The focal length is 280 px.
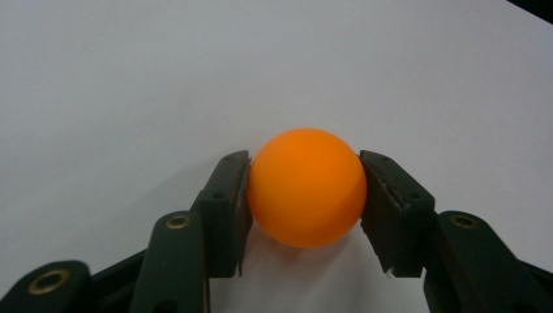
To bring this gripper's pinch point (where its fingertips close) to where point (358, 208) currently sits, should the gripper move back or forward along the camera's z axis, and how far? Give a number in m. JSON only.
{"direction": "back", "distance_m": 0.032}

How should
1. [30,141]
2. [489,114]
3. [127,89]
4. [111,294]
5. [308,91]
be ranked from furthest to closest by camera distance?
[489,114], [308,91], [127,89], [30,141], [111,294]

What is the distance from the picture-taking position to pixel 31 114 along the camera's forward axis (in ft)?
0.388

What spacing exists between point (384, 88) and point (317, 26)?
0.066 meters

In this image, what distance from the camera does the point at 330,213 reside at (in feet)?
0.253

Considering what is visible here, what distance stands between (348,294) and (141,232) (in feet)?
0.258

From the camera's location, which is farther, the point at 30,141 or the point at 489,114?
the point at 489,114

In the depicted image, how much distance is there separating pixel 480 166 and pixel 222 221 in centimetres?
15.1

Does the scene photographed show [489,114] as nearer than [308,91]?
No

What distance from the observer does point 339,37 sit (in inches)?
7.73

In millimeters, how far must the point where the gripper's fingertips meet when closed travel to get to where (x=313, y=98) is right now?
60

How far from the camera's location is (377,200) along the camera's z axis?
8.0 centimetres

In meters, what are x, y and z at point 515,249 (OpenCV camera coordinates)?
(0.109, 0.042, 0.128)

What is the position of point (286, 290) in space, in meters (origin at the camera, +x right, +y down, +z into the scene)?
(0.003, 0.047, 0.100)

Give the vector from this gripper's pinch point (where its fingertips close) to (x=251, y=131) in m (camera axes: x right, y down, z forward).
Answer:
(-0.022, -0.020, 0.023)

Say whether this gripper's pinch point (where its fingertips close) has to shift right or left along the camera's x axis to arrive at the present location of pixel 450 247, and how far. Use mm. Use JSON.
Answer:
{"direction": "right", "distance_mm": 27}

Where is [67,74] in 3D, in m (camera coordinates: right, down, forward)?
(-0.099, -0.039, 0.133)

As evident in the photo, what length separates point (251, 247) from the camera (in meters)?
0.106

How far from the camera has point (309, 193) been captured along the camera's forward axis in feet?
0.246

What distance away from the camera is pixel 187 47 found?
0.160 meters

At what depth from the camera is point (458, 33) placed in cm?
23.4

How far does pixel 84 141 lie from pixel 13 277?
0.172ft

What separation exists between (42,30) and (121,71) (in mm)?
49

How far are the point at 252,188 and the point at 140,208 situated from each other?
0.164 feet

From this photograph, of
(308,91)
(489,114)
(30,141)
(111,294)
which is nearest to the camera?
(111,294)

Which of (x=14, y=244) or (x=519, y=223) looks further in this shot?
(x=519, y=223)

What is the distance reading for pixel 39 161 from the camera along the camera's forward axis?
10.8cm
